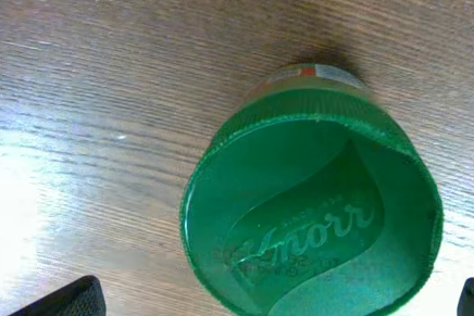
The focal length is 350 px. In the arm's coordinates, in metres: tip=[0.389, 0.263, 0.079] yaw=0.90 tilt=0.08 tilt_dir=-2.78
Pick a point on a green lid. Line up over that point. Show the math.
Green lid: pixel (311, 218)
Spot straight below the gripper: (276, 297)
Offset right in the image ≈ 0.008 m
Offset up in the image ≈ 0.023 m
Image right, in the arm's axes = (cos(yaw), sin(yaw)) = (cos(0.90), sin(0.90)) = (0.622, 0.783)
Image up, in the arm's axes = (-sin(yaw), cos(yaw)) = (-0.783, 0.622)
Move = offset right · image right + offset up · image up = 0.008 · (0.622, 0.783) + 0.023 · (-0.783, 0.622) = (-0.013, 0.021) m
Target = tip + move = (0.389, 0.263) + (-0.013, 0.021) = (0.376, 0.284) m
Length of the move = √((-0.013)² + 0.021²) = 0.025 m
Lined up before moving (within 0.02 m)? 0.025 ≥ 0.02, so no
